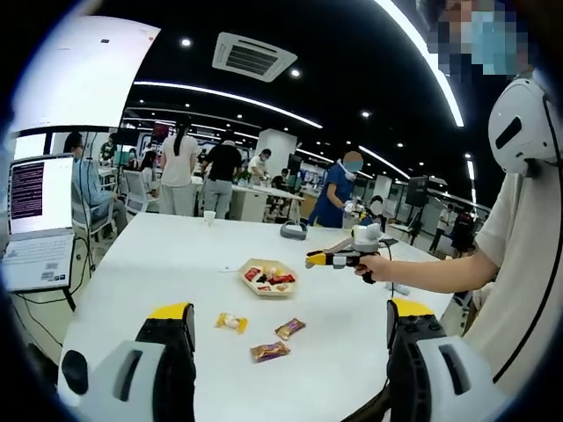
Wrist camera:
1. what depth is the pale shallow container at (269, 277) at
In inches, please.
24.4 in
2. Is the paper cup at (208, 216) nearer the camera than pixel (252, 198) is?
yes
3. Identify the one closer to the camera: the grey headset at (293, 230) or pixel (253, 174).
the grey headset at (293, 230)
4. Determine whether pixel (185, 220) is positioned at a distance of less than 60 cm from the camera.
no
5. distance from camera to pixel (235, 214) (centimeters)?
324.3 cm
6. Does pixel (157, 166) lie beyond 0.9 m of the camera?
yes
